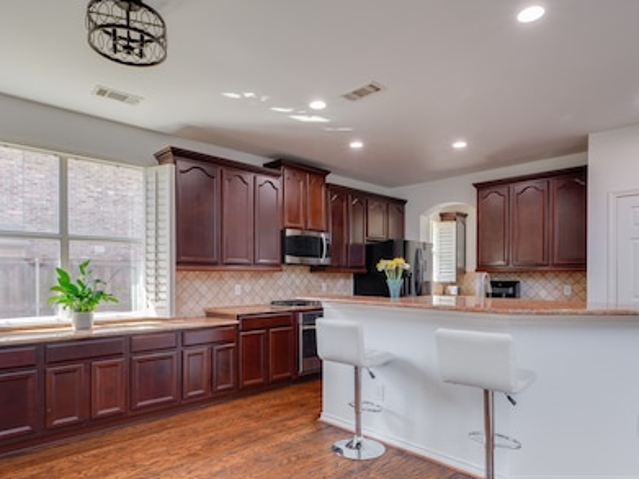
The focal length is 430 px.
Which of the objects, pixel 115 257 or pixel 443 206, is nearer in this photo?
pixel 115 257

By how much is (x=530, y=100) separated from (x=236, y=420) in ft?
11.9

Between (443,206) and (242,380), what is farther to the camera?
(443,206)

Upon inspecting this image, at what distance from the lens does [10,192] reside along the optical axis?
3.58 meters

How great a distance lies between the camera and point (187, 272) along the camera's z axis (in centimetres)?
459

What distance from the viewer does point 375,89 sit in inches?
136

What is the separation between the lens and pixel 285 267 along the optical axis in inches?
222

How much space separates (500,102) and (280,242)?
2.67 meters

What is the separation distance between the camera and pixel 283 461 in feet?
9.17

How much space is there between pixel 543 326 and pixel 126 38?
112 inches

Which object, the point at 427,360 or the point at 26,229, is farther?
the point at 26,229

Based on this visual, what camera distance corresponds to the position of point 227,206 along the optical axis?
4.61m

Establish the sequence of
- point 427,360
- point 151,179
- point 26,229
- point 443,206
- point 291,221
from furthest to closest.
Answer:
point 443,206, point 291,221, point 151,179, point 26,229, point 427,360

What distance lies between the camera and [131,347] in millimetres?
3495

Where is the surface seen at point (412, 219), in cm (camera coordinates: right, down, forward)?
(145, -27, 679)

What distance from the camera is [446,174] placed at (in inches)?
244

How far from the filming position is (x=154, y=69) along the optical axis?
123 inches

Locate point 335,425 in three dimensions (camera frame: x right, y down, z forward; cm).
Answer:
(14, 158, 347)

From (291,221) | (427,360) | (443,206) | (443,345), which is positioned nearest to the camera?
(443,345)

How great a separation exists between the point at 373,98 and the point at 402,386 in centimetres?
230

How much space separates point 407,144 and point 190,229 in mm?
2494

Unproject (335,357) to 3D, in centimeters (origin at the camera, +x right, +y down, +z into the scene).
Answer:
(11, 85, 299)

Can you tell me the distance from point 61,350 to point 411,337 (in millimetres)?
2628
